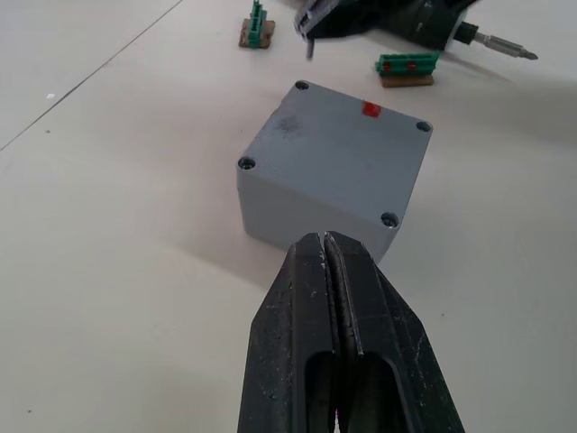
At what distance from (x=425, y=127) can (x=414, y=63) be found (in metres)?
0.120

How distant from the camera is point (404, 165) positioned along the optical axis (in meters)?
0.161

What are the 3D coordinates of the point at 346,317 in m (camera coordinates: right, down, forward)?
(0.011, 0.018, 0.064)

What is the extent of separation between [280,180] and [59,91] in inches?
8.25

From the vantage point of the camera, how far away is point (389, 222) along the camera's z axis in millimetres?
148

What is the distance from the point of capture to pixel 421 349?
61 millimetres

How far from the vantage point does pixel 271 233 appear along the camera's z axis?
7.26 inches

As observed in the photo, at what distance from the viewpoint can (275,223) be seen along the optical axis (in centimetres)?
17.6

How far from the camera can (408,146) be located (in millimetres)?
168

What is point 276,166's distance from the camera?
15.6 cm

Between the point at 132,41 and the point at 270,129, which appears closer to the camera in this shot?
the point at 270,129

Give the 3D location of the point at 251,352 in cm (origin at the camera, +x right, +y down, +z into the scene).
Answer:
(-0.6, 2.4, 6.1)

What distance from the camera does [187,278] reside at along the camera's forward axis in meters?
0.183

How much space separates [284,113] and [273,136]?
0.017 meters

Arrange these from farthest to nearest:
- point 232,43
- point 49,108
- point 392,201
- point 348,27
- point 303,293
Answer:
point 232,43 → point 49,108 → point 348,27 → point 392,201 → point 303,293

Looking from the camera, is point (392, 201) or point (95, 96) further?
point (95, 96)

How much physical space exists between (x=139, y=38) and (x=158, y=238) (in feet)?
0.653
